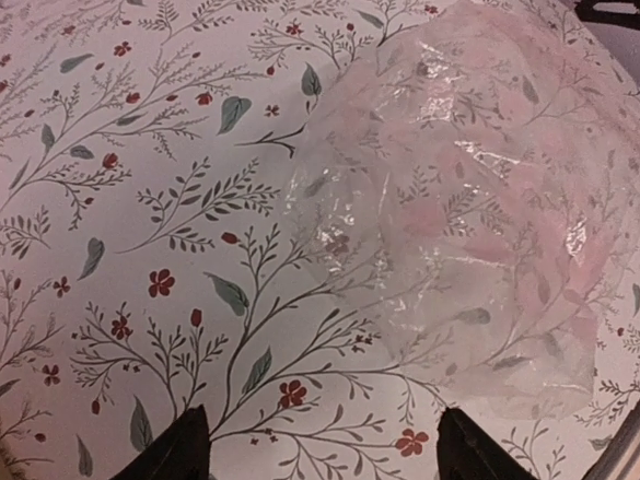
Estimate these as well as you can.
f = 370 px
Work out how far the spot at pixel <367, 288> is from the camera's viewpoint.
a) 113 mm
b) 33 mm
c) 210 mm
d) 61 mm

c

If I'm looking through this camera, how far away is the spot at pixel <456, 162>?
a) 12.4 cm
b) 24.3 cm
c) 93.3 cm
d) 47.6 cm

b

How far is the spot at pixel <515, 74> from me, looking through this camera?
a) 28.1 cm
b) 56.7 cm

a

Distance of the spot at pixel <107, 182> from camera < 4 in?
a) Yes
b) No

b

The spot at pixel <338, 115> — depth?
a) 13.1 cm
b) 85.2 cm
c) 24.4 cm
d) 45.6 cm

c

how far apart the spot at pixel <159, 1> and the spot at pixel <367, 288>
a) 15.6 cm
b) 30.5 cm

b

